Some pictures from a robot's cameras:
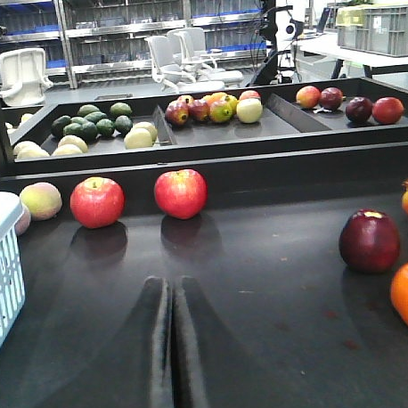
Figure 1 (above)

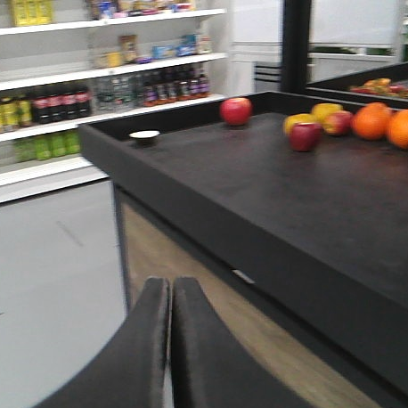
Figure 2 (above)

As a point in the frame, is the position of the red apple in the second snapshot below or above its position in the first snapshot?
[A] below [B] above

B

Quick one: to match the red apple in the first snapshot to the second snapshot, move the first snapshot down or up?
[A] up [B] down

A

